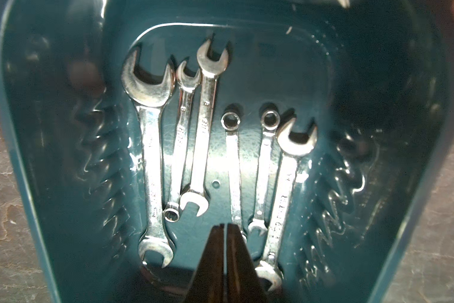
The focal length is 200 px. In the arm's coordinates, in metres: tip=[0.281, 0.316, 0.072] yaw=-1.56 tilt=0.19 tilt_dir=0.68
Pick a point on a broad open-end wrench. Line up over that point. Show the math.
Broad open-end wrench: pixel (294, 150)
Spot straight below the gripper: (233, 169)
Gap right in the image ~ 0.042 m
Gap up in the image ~ 0.019 m
Image right, in the arm's axes = (cos(yaw), sin(yaw)) = (cos(-1.56), sin(-1.56)) = (0.011, -1.000)
Image up, in the arm's axes = (-sin(yaw), cos(yaw)) = (1.000, 0.011)
Move = gap right * image right + gap up * image up = 0.042 * (0.011, -1.000) + 0.019 * (1.000, 0.011) = (0.019, -0.042) m
New position = tip + move = (0.281, 0.316) + (0.019, -0.042) = (0.300, 0.274) m
Distance to move = sqrt(0.019**2 + (-0.042)**2) = 0.046 m
Lined up already (within 0.02 m)? 0.046 >= 0.02, so no
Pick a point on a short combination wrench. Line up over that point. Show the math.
Short combination wrench: pixel (270, 117)
Spot straight below the gripper: (233, 169)
Gap right in the image ~ 0.024 m
Gap up in the image ~ 0.040 m
Image right, in the arm's axes = (cos(yaw), sin(yaw)) = (cos(-1.56), sin(-1.56)) = (0.011, -1.000)
Image up, in the arm's axes = (-sin(yaw), cos(yaw)) = (1.000, 0.011)
Move = gap right * image right + gap up * image up = 0.024 * (0.011, -1.000) + 0.040 * (1.000, 0.011) = (0.040, -0.024) m
New position = tip + move = (0.281, 0.316) + (0.040, -0.024) = (0.321, 0.292) m
Distance to move = sqrt(0.040**2 + (-0.024)**2) = 0.047 m
Lined up already (within 0.02 m)? 0.047 >= 0.02, so no
